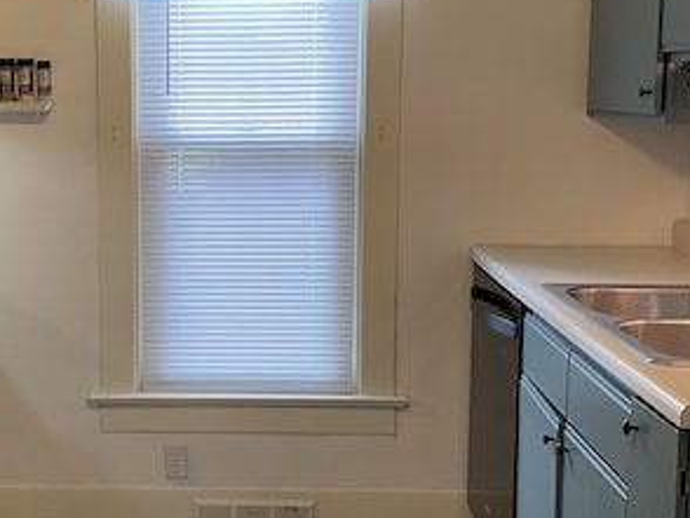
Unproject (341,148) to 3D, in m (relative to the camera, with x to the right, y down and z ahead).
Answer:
(-0.01, -0.36, 3.61)

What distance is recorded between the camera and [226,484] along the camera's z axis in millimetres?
3717

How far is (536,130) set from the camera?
3.64m

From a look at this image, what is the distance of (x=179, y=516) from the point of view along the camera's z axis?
3.71 metres

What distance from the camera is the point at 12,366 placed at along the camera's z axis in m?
3.62

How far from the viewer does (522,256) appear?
3481 millimetres

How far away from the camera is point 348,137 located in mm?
3605

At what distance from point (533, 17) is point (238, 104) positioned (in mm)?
983

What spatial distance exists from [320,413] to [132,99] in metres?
1.23

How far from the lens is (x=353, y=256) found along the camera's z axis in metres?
3.67

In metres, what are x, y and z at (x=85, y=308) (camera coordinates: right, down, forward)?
(-0.87, 0.17, 3.60)

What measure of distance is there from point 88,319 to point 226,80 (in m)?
0.93

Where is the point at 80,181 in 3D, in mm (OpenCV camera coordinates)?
(-874, -257, 3526)

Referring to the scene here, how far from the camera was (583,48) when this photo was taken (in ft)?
11.8

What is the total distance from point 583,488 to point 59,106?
200 centimetres

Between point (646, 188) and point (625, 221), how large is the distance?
124 millimetres

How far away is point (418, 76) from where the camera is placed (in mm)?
3575

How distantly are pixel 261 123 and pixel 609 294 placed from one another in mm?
1233
